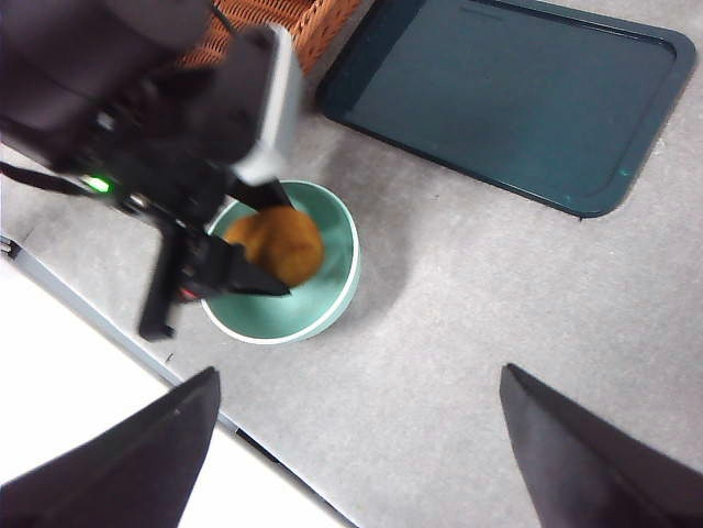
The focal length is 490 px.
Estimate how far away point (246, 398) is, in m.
0.37
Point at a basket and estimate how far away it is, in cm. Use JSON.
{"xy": [313, 22], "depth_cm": 39.6}
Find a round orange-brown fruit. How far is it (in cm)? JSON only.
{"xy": [279, 237], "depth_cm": 31.5}
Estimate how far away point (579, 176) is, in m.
0.35
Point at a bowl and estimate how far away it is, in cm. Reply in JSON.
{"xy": [259, 319], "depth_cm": 34.8}
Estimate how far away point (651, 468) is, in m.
0.08
